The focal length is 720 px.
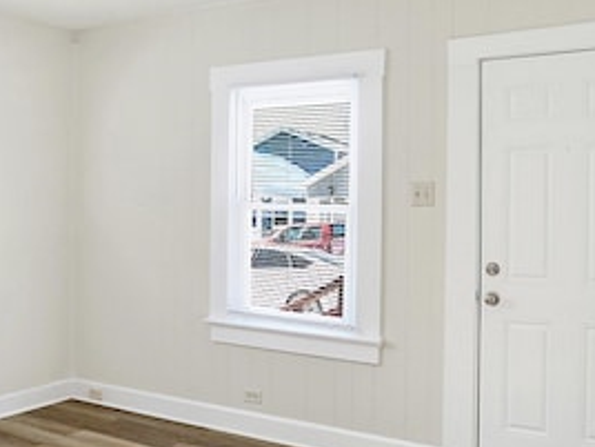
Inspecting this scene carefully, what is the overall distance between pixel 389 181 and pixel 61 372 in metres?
2.79

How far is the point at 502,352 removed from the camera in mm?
3589

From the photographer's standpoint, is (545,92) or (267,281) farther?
(267,281)

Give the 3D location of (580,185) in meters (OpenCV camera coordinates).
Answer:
(1.32, -0.18, 3.39)

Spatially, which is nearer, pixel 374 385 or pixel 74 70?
pixel 374 385

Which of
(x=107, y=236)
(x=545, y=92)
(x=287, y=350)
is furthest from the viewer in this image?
(x=107, y=236)

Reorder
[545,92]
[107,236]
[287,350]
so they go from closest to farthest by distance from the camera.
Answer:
[545,92], [287,350], [107,236]

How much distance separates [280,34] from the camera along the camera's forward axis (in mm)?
4213

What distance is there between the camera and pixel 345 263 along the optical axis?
13.5ft

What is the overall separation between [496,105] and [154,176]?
227cm

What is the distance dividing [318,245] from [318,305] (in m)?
0.35

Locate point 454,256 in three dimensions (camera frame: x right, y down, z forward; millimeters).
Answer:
(792, 169, 3677)

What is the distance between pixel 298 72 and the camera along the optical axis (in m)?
4.14

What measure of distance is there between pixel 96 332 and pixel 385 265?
227 centimetres

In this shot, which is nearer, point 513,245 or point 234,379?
point 513,245

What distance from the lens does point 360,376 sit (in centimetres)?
398

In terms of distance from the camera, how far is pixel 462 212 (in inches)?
144

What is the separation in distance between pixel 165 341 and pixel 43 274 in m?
1.01

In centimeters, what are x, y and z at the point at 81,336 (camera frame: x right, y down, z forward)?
(-156, 81, 514)

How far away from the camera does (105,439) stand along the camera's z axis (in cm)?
424

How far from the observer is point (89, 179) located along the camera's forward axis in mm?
5059

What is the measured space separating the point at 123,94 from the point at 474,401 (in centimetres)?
300

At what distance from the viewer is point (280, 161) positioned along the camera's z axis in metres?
4.36
